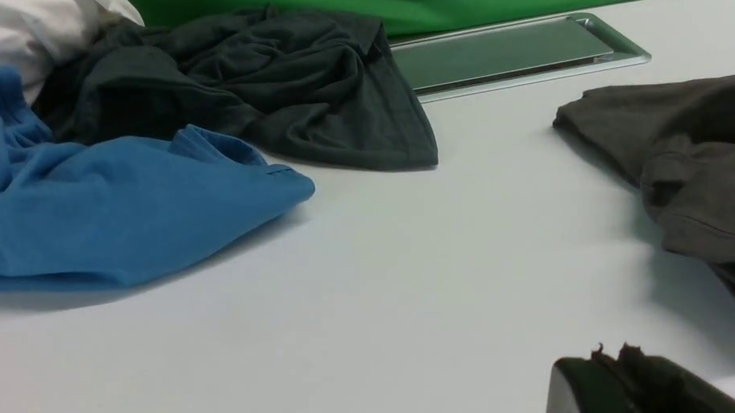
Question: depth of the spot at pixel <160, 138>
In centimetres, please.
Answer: 49 centimetres

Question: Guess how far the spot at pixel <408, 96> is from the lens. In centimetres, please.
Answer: 53 centimetres

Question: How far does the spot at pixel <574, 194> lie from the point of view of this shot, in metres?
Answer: 0.43 metres

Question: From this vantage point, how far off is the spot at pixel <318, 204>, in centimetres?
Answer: 44 centimetres

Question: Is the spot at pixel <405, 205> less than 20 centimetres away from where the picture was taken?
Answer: no

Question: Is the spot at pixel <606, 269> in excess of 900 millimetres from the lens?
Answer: no

